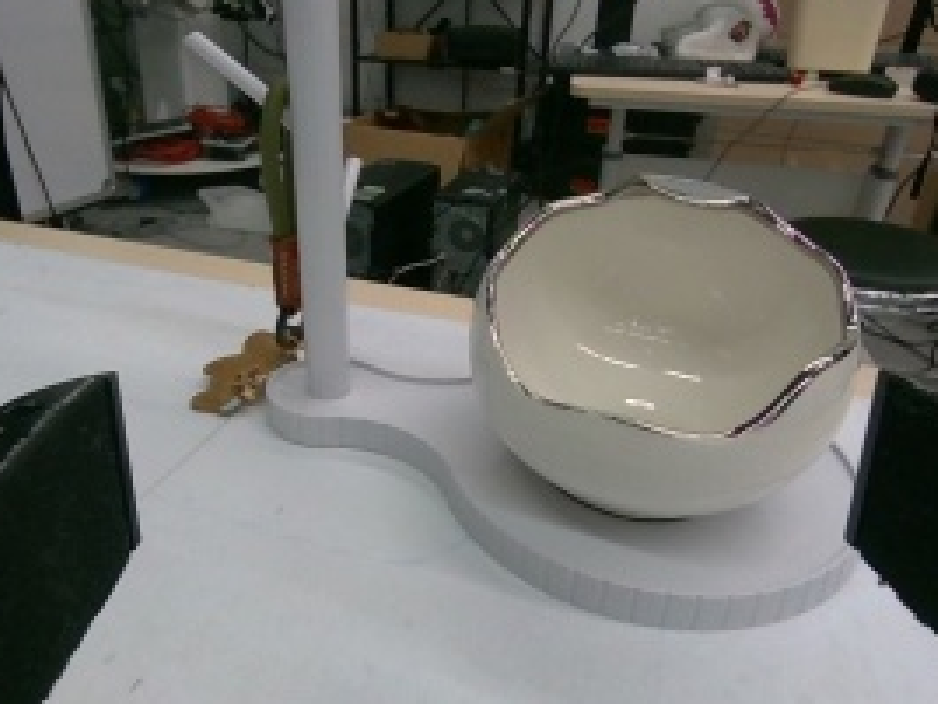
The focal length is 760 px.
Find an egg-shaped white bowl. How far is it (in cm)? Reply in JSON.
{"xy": [663, 327], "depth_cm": 31.9}
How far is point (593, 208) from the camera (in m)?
0.305
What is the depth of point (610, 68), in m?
1.417
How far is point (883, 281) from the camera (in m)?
1.078
